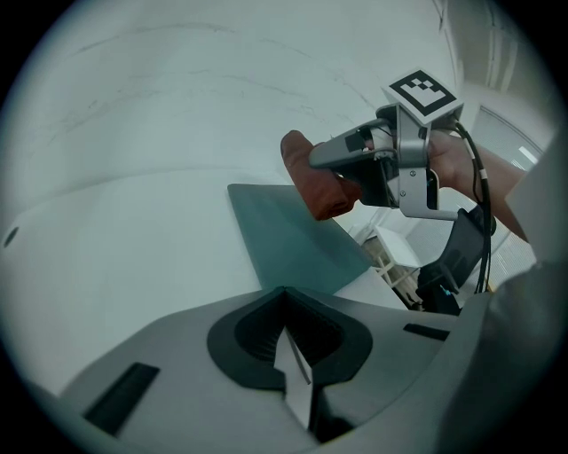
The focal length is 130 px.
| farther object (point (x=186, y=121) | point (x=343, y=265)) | Point (x=186, y=121) |
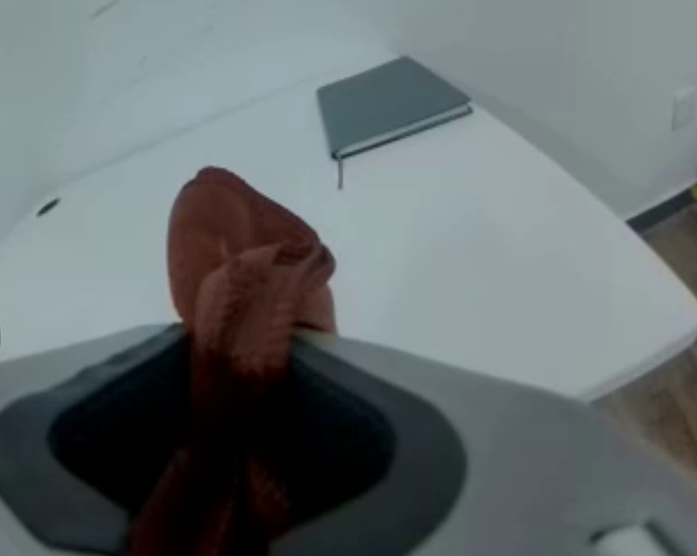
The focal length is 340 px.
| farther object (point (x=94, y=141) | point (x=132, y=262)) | Point (x=94, y=141) |
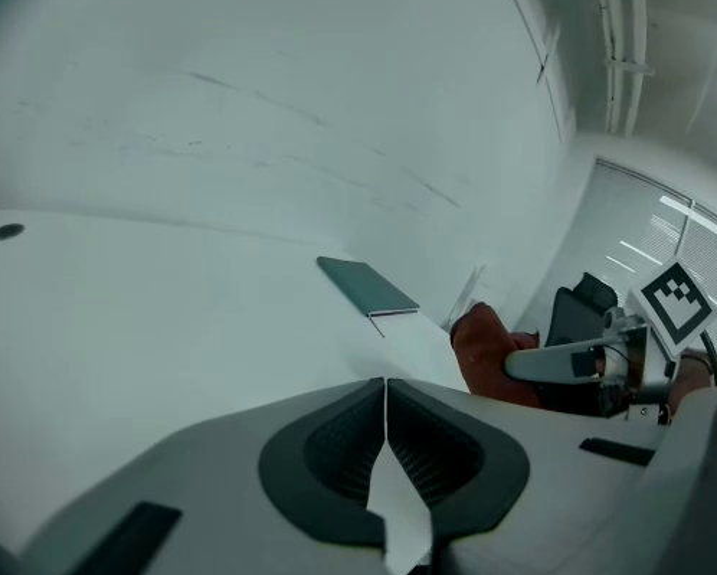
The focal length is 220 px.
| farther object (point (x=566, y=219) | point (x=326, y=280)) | Point (x=566, y=219) |
